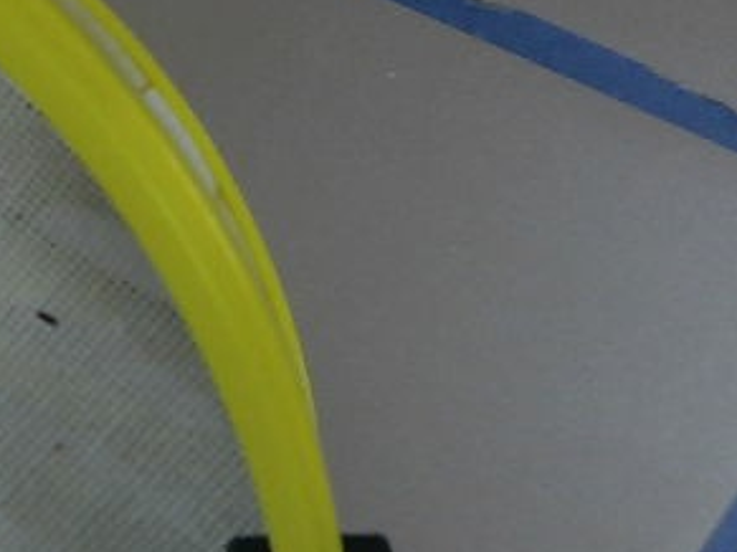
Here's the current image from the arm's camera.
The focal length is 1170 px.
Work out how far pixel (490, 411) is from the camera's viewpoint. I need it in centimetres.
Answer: About 30.7 cm
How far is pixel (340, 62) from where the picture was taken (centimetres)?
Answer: About 27.1 cm
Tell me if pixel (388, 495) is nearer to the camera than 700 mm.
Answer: Yep
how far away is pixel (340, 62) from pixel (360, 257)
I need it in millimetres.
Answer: About 49 mm
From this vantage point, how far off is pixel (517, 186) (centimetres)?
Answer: About 28.5 cm
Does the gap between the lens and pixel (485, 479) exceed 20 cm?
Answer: Yep
